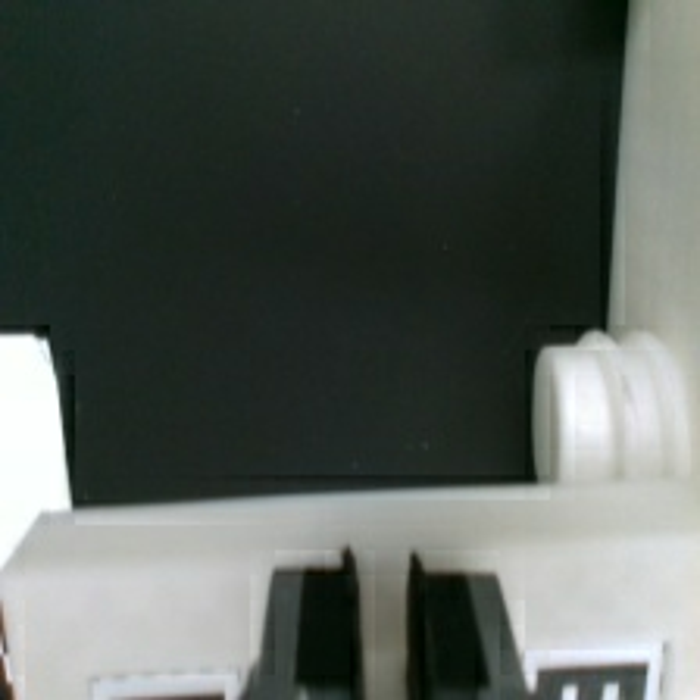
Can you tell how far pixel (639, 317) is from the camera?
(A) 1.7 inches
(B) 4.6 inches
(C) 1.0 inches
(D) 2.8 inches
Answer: (B)
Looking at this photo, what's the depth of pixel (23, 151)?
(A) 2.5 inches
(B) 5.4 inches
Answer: (B)
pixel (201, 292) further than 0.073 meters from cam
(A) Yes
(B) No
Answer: (A)
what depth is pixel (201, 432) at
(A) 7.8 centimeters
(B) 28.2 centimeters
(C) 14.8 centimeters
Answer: (C)
